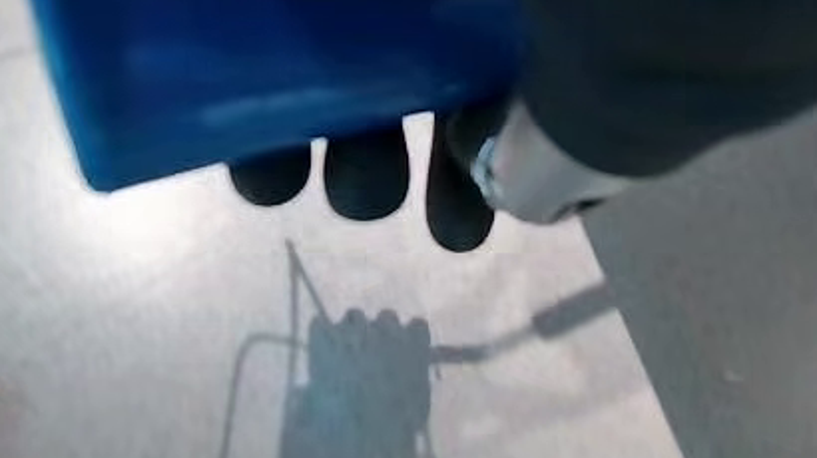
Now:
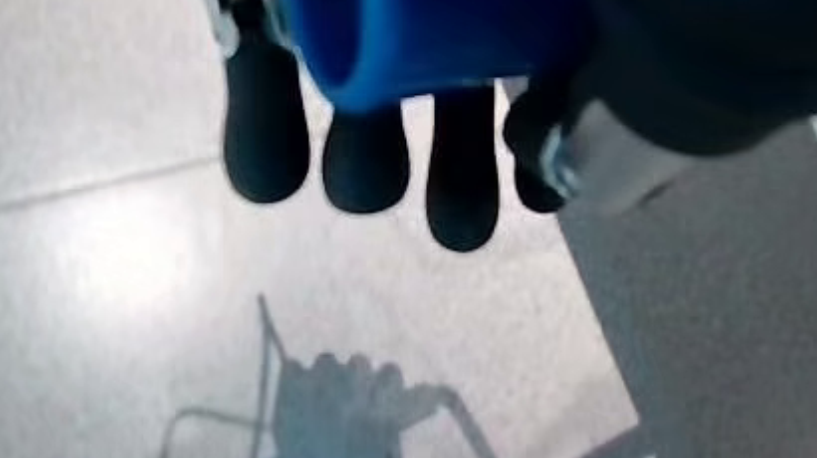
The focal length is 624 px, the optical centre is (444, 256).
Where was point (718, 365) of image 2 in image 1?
[686, 225]
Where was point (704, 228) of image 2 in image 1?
hidden
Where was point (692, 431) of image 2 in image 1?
[658, 289]
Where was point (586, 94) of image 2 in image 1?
on the gripper
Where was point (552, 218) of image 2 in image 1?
hidden
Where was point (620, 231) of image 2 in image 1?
hidden
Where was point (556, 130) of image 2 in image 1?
on the gripper
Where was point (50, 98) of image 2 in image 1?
out of view
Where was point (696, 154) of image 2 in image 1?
on the gripper
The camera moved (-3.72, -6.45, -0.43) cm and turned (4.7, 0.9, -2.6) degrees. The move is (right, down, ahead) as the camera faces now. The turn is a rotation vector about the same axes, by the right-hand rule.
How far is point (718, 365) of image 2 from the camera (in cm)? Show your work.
Match in image 1: (686, 225)
Lens distortion: small
Corrected for the turn = (686, 225) rotated by (-4.7, -0.9, 2.6) degrees = (675, 287)
Shift in y = 287 − 365 = -78 px
Pixels from centre = 287 − 256 = 31 px
Depth = (focal length × move down − pixels from centre × move ahead) / shift = (624 × (-6.45) − 31 × (-0.43)) / (-78) = (-4024.8 − (-13.33)) / (-78) = -4011.47 / (-78) = 51.4 cm
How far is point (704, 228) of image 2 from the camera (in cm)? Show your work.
Match in image 1: hidden, so can't triangulate
Depth by eye ≈ 55.2 cm
